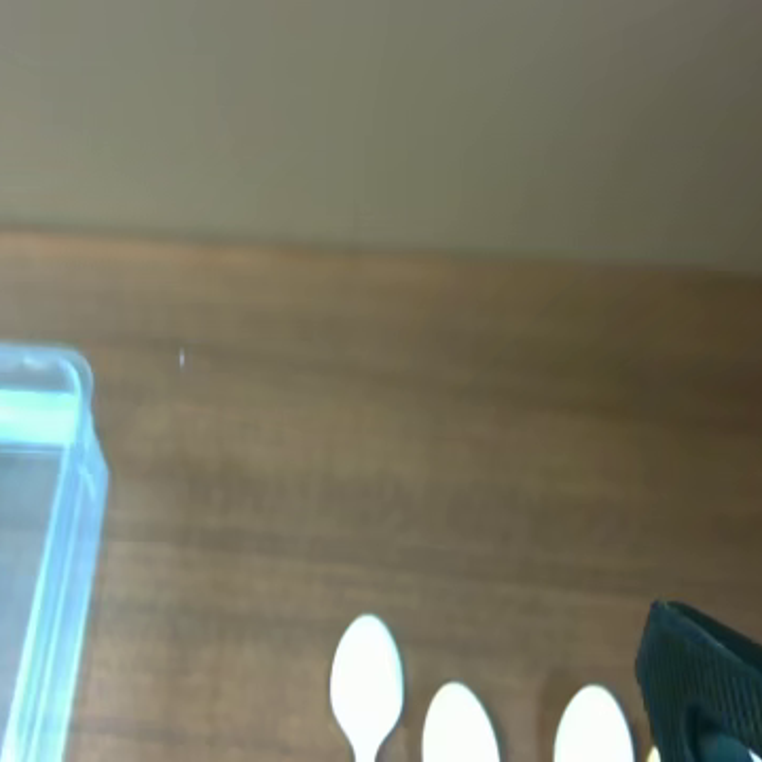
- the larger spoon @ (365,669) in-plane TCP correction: 30 mm right and 217 mm down
